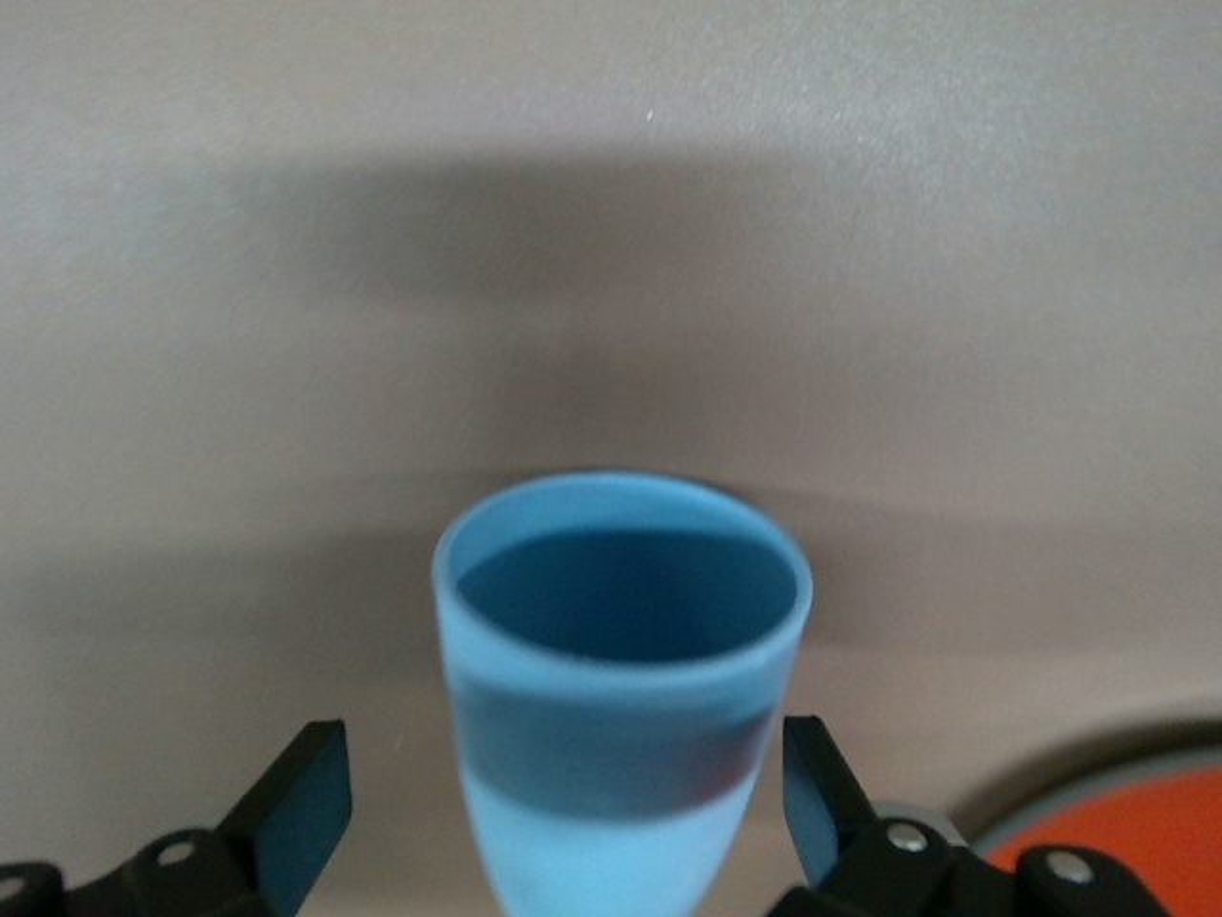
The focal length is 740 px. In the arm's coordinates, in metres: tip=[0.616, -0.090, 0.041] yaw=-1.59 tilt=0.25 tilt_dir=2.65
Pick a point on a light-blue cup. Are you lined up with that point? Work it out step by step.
Light-blue cup: at (621, 610)
Going straight down, the gripper lands at: (567, 730)
Error right in the picture ≈ 0.009 m
Error up in the picture ≈ 0.011 m
Picture right, in the arm's axes = (cos(yaw), sin(yaw)) = (cos(-1.59), sin(-1.59)) = (-0.019, -1.000)
Picture up, in the arm's axes = (-sin(yaw), cos(yaw)) = (1.000, -0.019)
Move = error right * picture right + error up * picture up = 0.009 * (-0.019, -1.000) + 0.011 * (1.000, -0.019) = (0.011, -0.009) m
New position = tip + move = (0.616, -0.090) + (0.011, -0.009) = (0.627, -0.099) m
Length of the move = sqrt(0.011^2 + (-0.009)^2) = 0.014 m
Lined up (within 0.02 m)? 0.014 < 0.02, so yes
